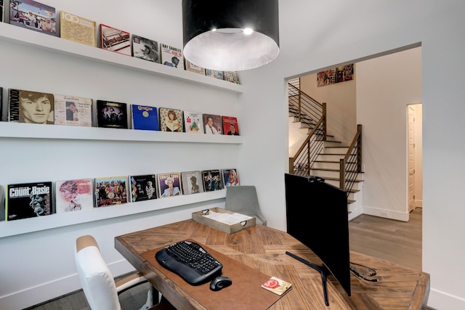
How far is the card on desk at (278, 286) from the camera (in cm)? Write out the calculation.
Edges: (261, 286), (291, 285)
Physical span ≈ 13.6 cm
Span in pixels = sqrt((291 - 261)^2 + (286 - 285)^2) = 30 px
Focal length ≈ 230 px
Depth = focal length * physical span / span in pixels = 230 * 13.6 / 30 = 104.3 cm
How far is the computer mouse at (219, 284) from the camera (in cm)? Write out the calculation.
Edges: (209, 289), (231, 279)
Physical span ≈ 10.3 cm
Span in pixels = sqrt((231 - 209)^2 + (289 - 279)^2) = 24 px
Depth = focal length * physical span / span in pixels = 230 * 10.3 / 24 = 98.7 cm
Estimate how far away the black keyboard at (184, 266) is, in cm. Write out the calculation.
Edges: (165, 246), (214, 278)
Physical span ≈ 29.9 cm
Span in pixels = sqrt((214 - 165)^2 + (278 - 246)^2) = 59 px
Depth = focal length * physical span / span in pixels = 230 * 29.9 / 59 = 116.6 cm
